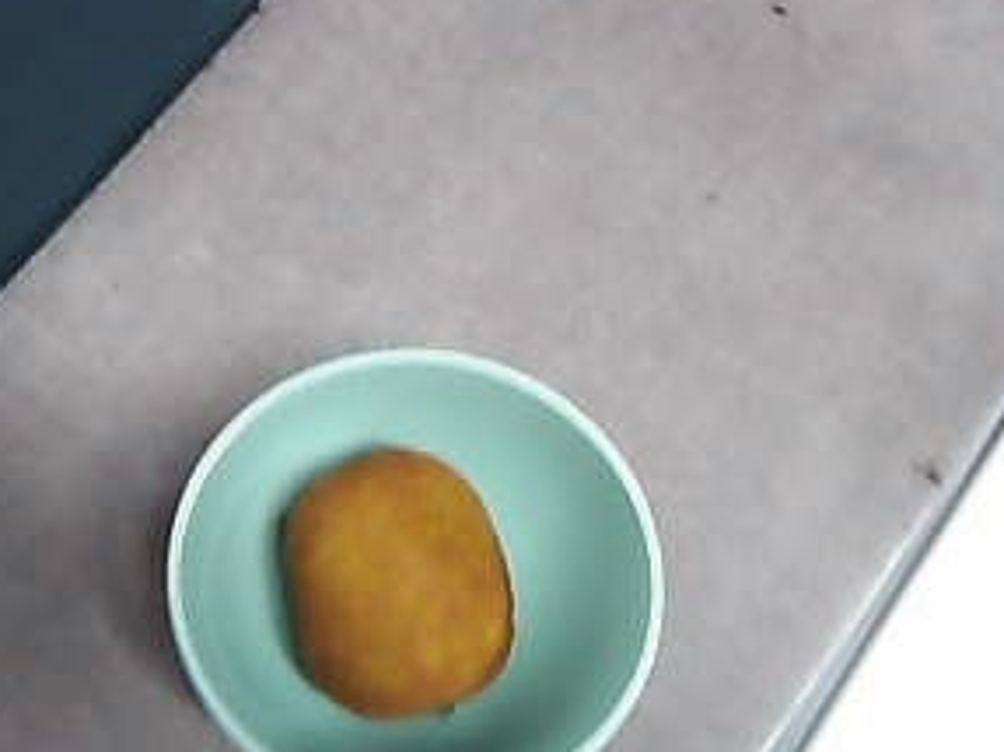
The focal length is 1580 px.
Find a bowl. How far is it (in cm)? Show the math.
Pixel: (554, 484)
Edge pixels: (169, 587), (662, 587)
Size in pixels = 662 - 169 = 493 px
Actual size ~ 12.0 cm
Distance = focal length * actual size / size in pixels = 1580 * 12.0 / 493 = 38.5 cm
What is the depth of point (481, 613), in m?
0.403
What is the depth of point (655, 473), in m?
0.460
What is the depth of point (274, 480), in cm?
41.5
